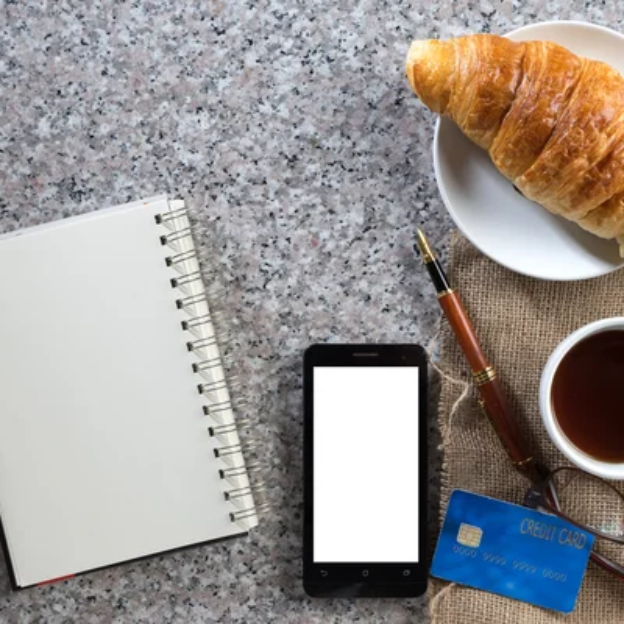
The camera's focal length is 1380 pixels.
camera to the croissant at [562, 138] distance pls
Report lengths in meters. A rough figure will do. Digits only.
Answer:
0.74
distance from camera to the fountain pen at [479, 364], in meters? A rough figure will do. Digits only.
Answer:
0.80
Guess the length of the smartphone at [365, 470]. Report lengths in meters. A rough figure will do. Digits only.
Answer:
0.15
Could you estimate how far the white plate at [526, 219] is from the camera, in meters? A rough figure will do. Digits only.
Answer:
0.79
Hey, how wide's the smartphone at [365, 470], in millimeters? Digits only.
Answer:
70
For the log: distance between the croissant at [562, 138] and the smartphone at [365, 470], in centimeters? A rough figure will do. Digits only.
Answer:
23
